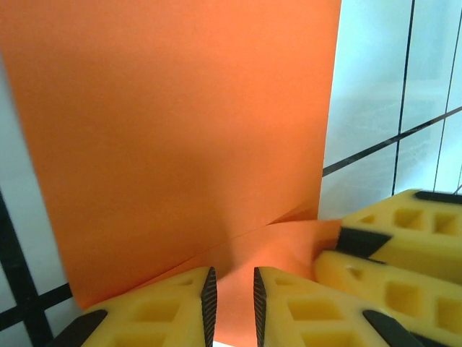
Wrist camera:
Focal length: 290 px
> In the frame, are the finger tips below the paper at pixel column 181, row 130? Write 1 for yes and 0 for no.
1
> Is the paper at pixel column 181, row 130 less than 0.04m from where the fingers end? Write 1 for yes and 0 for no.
0
